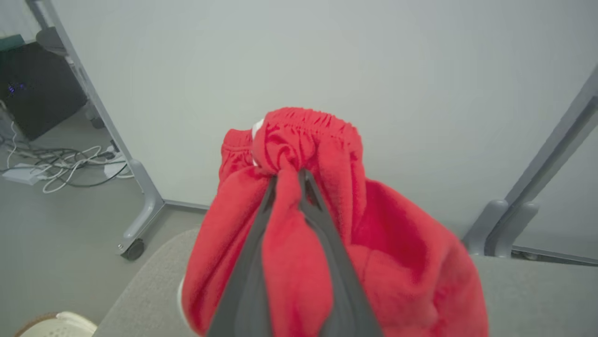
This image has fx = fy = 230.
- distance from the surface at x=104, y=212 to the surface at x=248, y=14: 942 millimetres.
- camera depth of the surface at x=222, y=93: 481 millimetres.
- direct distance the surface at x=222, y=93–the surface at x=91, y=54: 313 millimetres.
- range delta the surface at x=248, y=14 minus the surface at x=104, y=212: -484 millimetres.
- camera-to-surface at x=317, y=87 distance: 432 millimetres.
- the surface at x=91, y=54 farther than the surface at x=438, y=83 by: 93 millimetres.
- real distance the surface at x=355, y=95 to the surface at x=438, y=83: 141 millimetres.
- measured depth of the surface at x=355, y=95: 428 millimetres.
